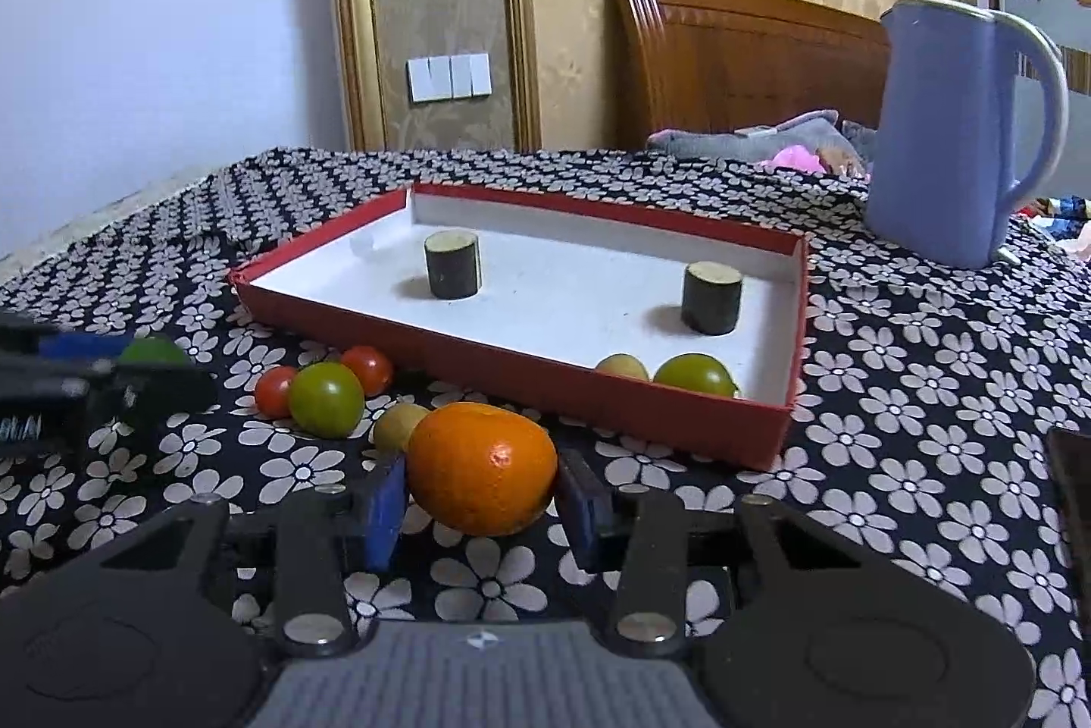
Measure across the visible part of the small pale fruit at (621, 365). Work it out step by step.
Physical size ≈ 2.0 cm
Edge pixels: (600, 361), (647, 370)
Size in pixels = √((647 - 600)² + (370 - 361)²) = 48 px
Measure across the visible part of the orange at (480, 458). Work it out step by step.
Physical size ≈ 3.0 cm
Edge pixels: (458, 531), (496, 407)
Size in pixels = √((496 - 458)² + (531 - 407)²) = 130 px
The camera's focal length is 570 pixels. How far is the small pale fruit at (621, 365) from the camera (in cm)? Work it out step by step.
Depth = focal length · physical size / size in pixels = 570 · 2.0 / 48 = 23.8 cm
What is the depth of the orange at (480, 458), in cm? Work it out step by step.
Depth = focal length · physical size / size in pixels = 570 · 3.0 / 130 = 13.2 cm
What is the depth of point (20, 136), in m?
0.78
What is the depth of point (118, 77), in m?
0.87
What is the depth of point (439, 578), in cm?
16.8
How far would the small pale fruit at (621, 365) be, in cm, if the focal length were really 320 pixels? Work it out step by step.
Depth = focal length · physical size / size in pixels = 320 · 2.0 / 48 = 13.3 cm
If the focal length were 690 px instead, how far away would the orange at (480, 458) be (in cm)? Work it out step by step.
Depth = focal length · physical size / size in pixels = 690 · 3.0 / 130 = 15.9 cm
